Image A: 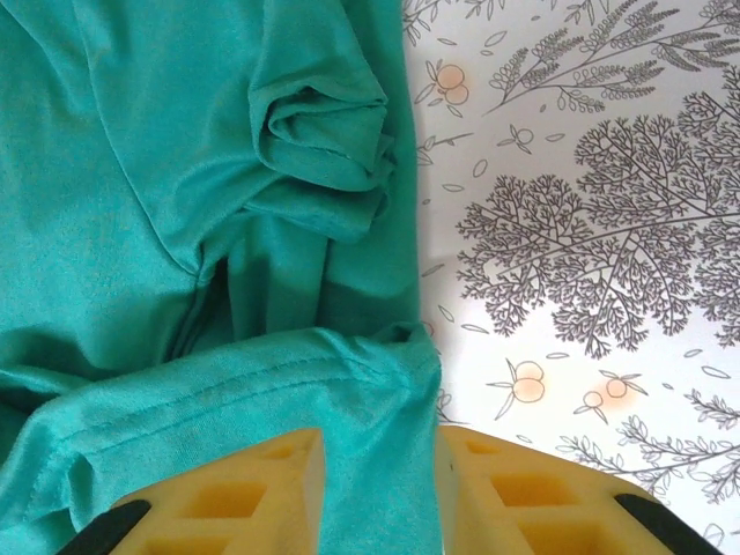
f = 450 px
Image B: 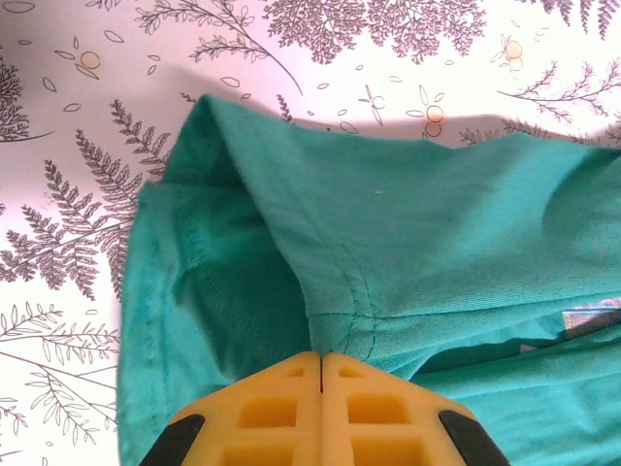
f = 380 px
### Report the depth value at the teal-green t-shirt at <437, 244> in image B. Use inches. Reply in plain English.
The range from the camera to the teal-green t-shirt at <437, 244> in image B is 6.4 in.

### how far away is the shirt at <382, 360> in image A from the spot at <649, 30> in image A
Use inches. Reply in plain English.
Measured point to point, the spot at <649, 30> in image A and the shirt at <382, 360> in image A are 6.1 in apart.

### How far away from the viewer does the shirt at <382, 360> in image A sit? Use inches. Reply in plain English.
The range from the camera to the shirt at <382, 360> in image A is 5.6 in.

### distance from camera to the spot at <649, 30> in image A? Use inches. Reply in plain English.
The camera's distance to the spot at <649, 30> in image A comes out to 6.4 in.

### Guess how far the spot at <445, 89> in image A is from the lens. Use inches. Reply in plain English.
The camera depth at the spot at <445, 89> in image A is 6.8 in.

